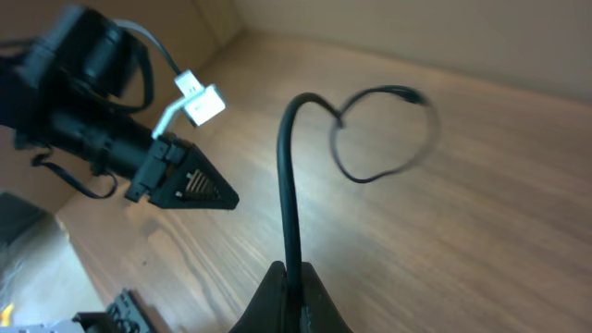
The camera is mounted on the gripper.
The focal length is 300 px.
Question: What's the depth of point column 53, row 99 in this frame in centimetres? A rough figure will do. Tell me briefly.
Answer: Around 26 cm.

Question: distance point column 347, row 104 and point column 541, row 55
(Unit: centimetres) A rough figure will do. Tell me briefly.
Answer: 34 cm or so.

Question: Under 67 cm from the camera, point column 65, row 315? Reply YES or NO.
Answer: NO

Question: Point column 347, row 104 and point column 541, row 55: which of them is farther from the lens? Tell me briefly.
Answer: Point column 347, row 104.

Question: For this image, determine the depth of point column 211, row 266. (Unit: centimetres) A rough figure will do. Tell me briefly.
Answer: 56 cm.

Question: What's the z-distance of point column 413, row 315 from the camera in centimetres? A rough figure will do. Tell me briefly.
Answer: Around 42 cm.

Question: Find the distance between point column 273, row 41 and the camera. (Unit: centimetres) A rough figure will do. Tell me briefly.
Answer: Maybe 89 cm.

